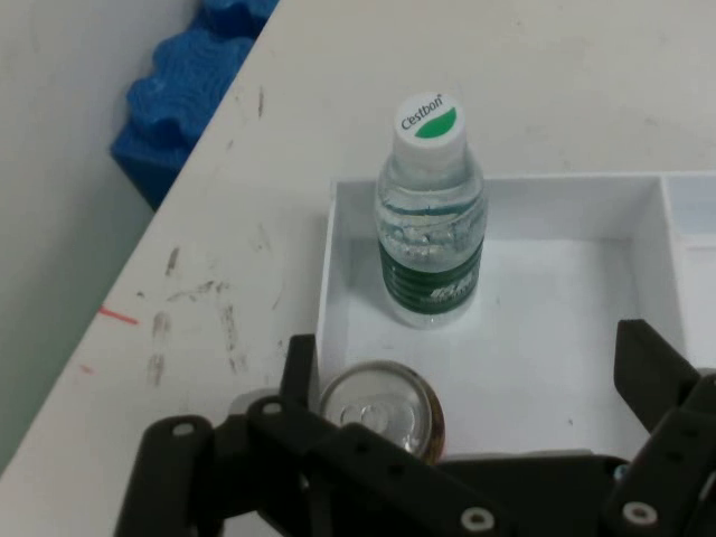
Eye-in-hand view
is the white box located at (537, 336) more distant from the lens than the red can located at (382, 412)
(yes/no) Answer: yes
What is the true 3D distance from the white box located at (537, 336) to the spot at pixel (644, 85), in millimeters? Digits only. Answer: 229
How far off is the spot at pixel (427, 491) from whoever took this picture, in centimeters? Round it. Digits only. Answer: 10
